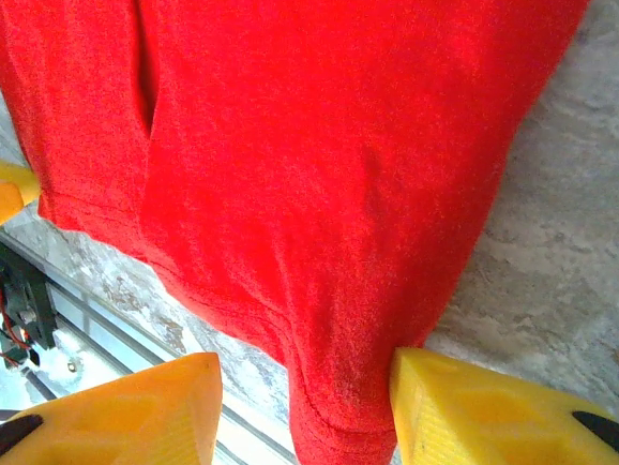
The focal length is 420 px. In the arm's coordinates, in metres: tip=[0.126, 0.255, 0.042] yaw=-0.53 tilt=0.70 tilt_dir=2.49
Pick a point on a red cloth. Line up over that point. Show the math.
Red cloth: at (284, 130)
Going straight down, the gripper lands at: (342, 337)
Offset right in the picture ≈ -0.025 m
Offset up in the picture ≈ 0.048 m
Picture right, in the arm's axes = (cos(yaw), sin(yaw)) = (cos(-0.53), sin(-0.53)) = (0.863, -0.506)
Picture up, in the arm's axes = (-sin(yaw), cos(yaw)) = (0.506, 0.863)
Move = offset right × picture right + offset up × picture up = -0.025 × (0.863, -0.506) + 0.048 × (0.506, 0.863) = (0.003, 0.054) m
New position = tip + move = (0.126, 0.255) + (0.003, 0.054) = (0.129, 0.309) m
Distance to move = √(0.003² + 0.054²) = 0.054 m
Already lined up (within 0.02 m)? 0.054 ≥ 0.02, so no
